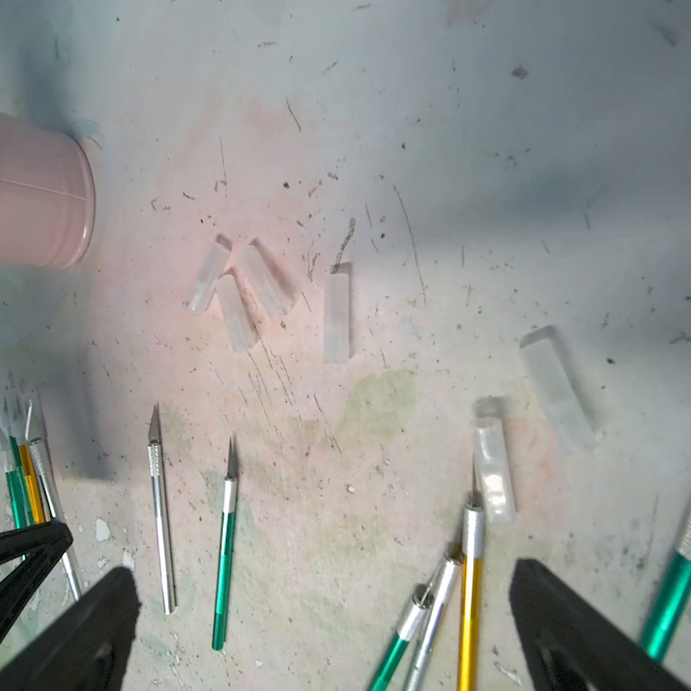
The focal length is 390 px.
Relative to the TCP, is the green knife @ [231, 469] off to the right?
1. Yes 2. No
2

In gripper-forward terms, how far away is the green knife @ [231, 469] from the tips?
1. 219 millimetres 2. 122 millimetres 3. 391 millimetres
2

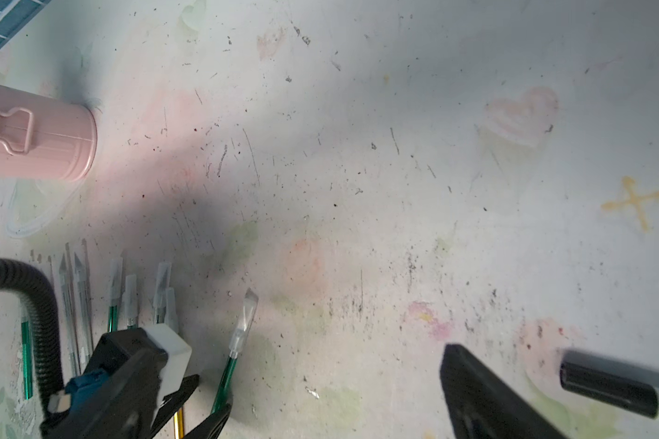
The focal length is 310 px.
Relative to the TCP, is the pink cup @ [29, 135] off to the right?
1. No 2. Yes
1

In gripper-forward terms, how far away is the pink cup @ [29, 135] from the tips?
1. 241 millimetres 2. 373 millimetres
1

